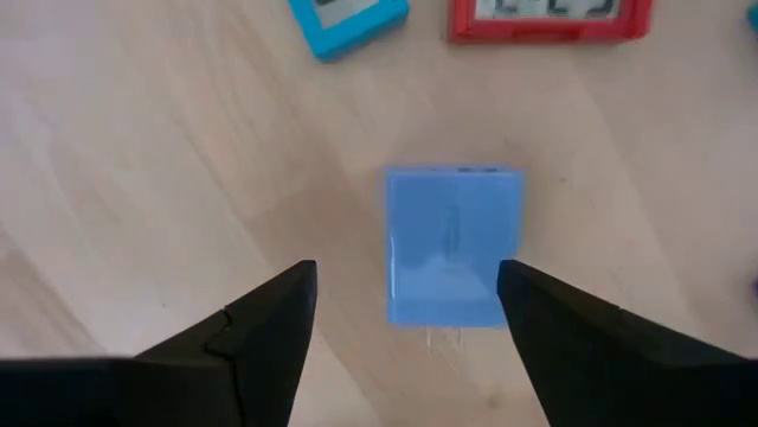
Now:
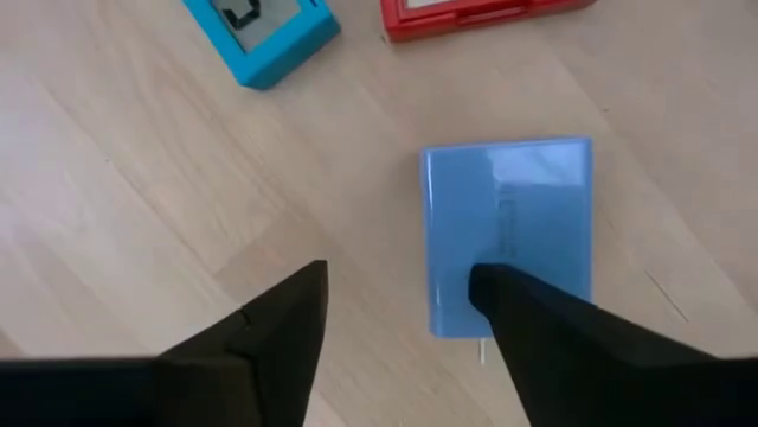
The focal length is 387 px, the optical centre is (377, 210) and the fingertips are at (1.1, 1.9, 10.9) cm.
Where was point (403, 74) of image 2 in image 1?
[452, 70]
